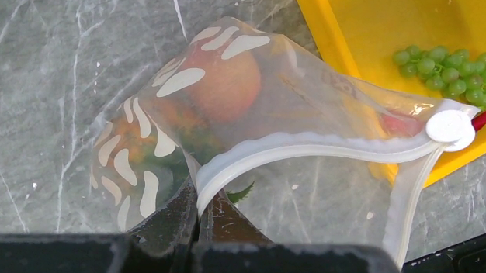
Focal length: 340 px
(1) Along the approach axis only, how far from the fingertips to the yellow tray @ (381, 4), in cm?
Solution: 32.7 centimeters
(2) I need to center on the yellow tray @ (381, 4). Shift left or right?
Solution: right
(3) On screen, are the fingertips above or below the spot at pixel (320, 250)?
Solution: above
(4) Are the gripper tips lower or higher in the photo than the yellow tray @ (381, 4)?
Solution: lower
